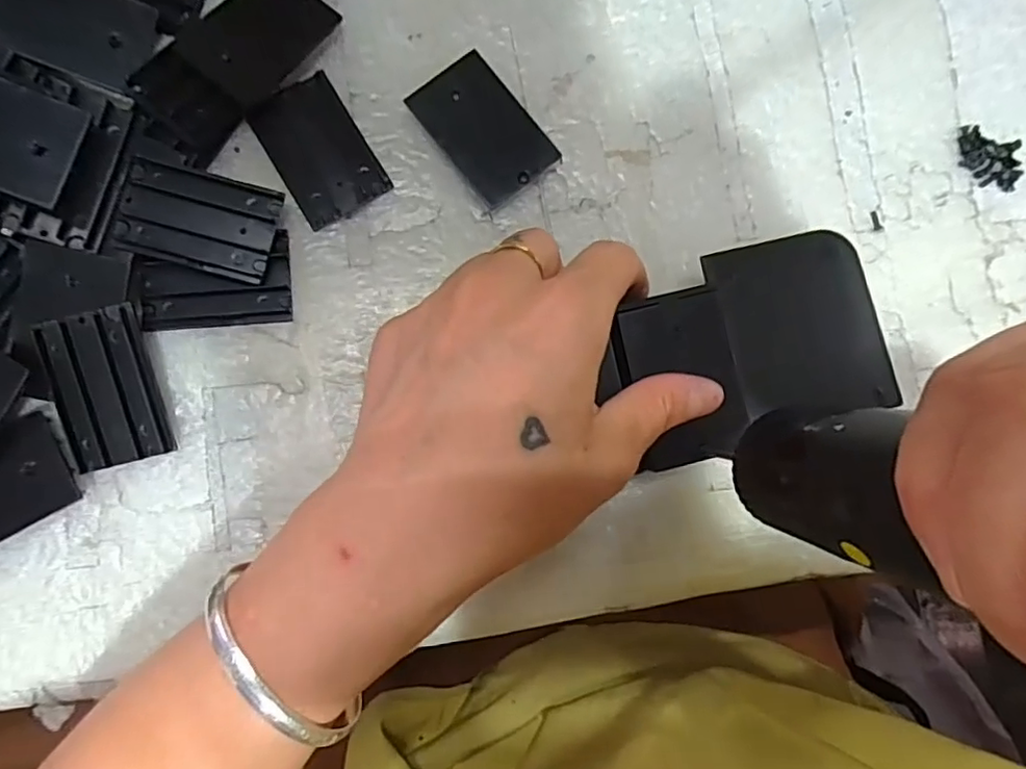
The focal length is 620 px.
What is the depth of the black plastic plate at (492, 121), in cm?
24.3
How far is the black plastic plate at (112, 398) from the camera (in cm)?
21.8
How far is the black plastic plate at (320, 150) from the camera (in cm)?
23.9
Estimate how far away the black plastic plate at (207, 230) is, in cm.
22.8
